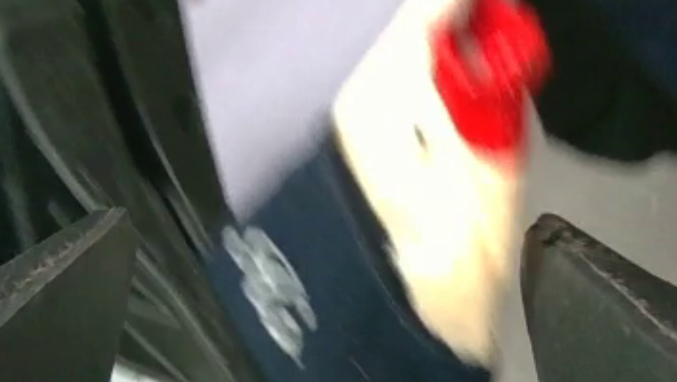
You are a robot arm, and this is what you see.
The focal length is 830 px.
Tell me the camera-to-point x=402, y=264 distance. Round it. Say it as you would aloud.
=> Seventeen centimetres
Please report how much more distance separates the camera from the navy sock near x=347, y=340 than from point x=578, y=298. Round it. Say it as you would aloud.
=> Seven centimetres
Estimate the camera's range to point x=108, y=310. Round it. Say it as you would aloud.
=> Fourteen centimetres
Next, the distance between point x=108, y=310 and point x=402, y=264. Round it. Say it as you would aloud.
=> Six centimetres
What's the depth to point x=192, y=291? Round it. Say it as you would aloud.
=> Twenty centimetres
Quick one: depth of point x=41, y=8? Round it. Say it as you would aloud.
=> Twenty centimetres
